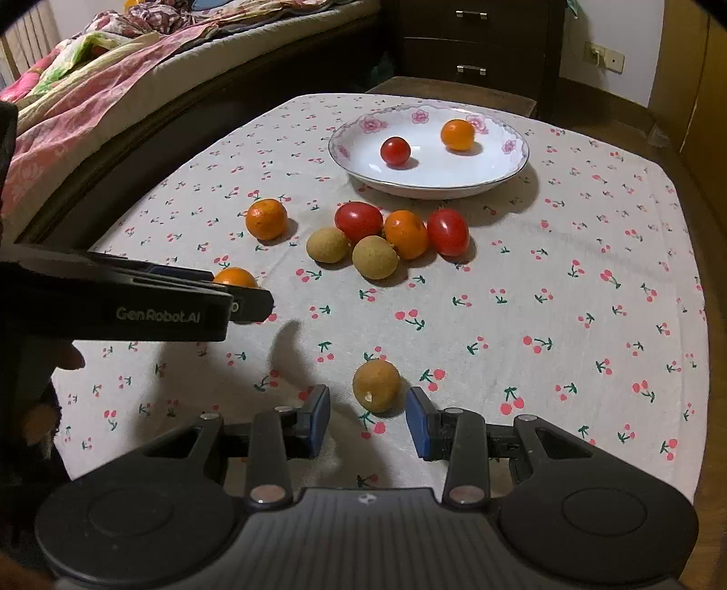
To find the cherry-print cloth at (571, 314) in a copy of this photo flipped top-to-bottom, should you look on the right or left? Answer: right
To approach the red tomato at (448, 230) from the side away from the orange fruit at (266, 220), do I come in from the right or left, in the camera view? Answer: right
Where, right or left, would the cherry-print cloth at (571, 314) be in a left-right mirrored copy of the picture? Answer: left
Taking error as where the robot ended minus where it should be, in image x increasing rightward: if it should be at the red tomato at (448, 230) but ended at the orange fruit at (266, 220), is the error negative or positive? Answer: negative
